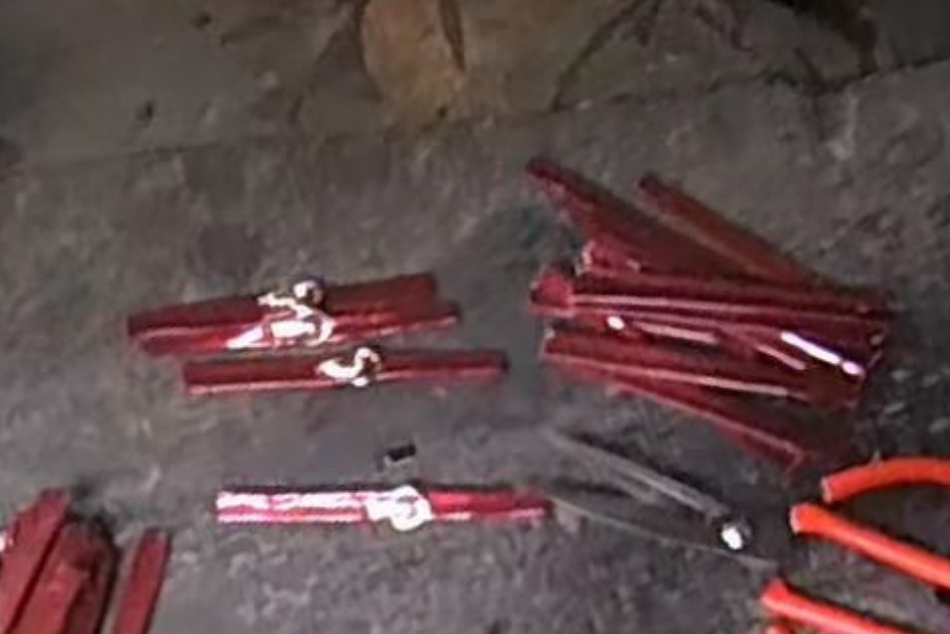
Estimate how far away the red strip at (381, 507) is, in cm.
65.1
